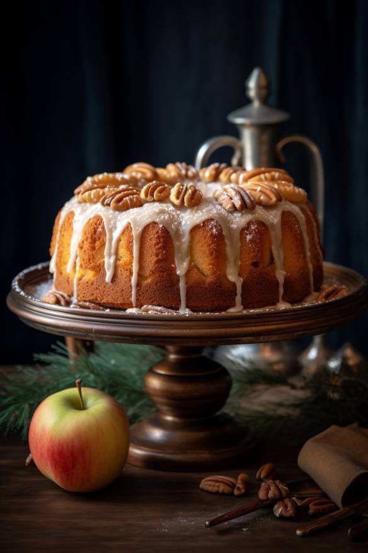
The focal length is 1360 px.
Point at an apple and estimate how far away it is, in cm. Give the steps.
Position in the image: (80, 438)
Edge pixels: (70, 389), (90, 491)
Span in pixels = √((90 - 70)² + (491 - 389)²) = 104 px
Physical span ≈ 7.9 cm
Distance from the camera = focal length · physical span / span in pixels = 1360 · 7.9 / 104 = 103.3 cm
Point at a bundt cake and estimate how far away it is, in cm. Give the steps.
Position in the image: (187, 240)
Edge pixels: (51, 242), (317, 237)
Span in pixels = √((317 - 51)² + (242 - 237)²) = 266 px
Physical span ≈ 21.4 cm
Distance from the camera = focal length · physical span / span in pixels = 1360 · 21.4 / 266 = 109.4 cm
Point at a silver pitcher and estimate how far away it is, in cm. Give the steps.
Position in the image: (265, 156)
Edge pixels: (258, 67), (275, 370)
Span in pixels = √((275 - 258)² + (370 - 67)²) = 303 px
Physical span ≈ 32.0 cm
Distance from the camera = focal length · physical span / span in pixels = 1360 · 32.0 / 303 = 143.6 cm
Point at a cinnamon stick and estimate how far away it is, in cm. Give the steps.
Position in the image: (239, 512)
Edge pixels: (204, 524), (276, 499)
Span in pixels = √((276 - 204)² + (524 - 499)²) = 76 px
Physical span ≈ 5.6 cm
Distance from the camera = focal length · physical span / span in pixels = 1360 · 5.6 / 76 = 100.2 cm
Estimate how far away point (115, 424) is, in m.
1.038
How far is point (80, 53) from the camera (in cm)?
163.7
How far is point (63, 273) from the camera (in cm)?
113.8
